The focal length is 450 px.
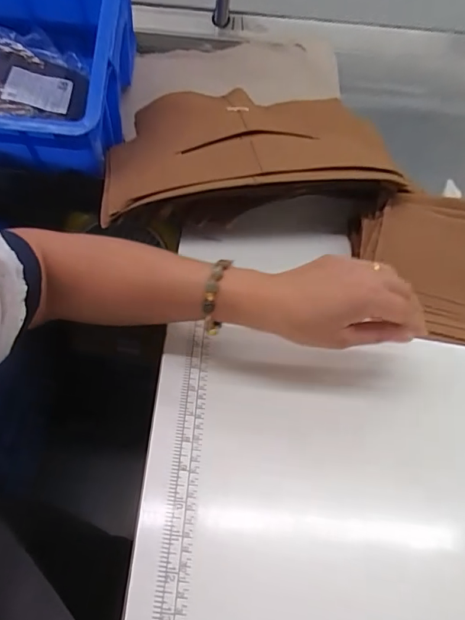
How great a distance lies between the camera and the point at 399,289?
1.268 feet

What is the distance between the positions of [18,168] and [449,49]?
75.5 centimetres

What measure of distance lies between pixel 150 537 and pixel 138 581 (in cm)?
3.0

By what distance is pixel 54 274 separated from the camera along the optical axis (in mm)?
377

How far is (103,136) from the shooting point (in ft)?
2.071

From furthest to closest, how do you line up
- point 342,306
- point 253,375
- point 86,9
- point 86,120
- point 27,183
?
point 86,9
point 27,183
point 86,120
point 253,375
point 342,306

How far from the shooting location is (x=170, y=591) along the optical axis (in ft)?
0.960

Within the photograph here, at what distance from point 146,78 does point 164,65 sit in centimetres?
3.7

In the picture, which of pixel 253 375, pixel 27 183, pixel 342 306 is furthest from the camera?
pixel 27 183

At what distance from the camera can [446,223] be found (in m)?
0.536

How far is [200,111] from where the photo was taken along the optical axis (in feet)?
2.071

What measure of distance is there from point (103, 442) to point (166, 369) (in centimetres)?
62.5

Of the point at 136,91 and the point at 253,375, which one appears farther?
the point at 136,91

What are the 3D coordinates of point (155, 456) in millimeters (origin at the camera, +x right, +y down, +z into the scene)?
(-64, 122, 356)

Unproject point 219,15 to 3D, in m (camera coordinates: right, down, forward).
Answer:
(-0.028, -0.515, 0.834)

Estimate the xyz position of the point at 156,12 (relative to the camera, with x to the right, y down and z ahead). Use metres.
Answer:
(-0.138, -0.519, 0.818)

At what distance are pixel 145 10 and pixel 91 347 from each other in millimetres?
630

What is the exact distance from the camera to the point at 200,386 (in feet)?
1.334

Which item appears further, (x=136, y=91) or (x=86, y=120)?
(x=136, y=91)

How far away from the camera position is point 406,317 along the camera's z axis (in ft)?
1.282

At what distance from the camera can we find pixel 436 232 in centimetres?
53.3

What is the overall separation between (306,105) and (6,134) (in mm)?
484

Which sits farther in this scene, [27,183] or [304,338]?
[27,183]
